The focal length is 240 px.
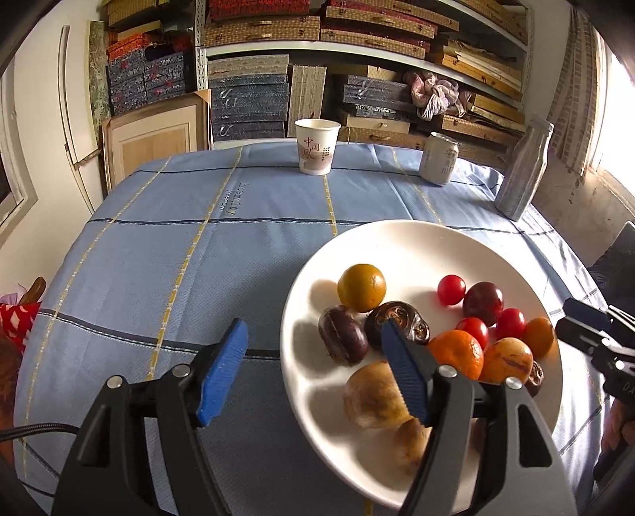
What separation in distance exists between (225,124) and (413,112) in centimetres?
98.1

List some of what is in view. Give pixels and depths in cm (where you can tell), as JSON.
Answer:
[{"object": "drink can", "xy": [439, 158], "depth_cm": 36.2}, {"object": "white plate", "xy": [397, 238], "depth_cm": 23.1}, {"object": "paper cup", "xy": [318, 146], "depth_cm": 34.5}, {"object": "silver bottle", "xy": [524, 169]}]

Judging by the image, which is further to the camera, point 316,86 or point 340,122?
point 340,122

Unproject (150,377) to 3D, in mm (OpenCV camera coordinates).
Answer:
(-126, 89, 141)

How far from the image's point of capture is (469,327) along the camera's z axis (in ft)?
0.496

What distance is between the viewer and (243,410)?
0.451ft

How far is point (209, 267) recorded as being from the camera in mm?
225

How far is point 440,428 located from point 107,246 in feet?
1.160

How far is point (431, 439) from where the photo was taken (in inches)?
1.81

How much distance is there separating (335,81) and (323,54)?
0.167 m

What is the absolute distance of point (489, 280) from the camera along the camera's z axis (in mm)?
212

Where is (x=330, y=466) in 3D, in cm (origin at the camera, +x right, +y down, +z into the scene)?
(0.8, 9.9, 8.7)

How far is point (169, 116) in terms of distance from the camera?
85.2cm

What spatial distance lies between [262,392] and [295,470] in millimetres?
60

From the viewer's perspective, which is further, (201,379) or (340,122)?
(340,122)

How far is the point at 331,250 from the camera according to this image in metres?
0.197

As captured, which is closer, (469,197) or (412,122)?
(469,197)

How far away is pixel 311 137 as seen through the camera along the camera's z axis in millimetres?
334
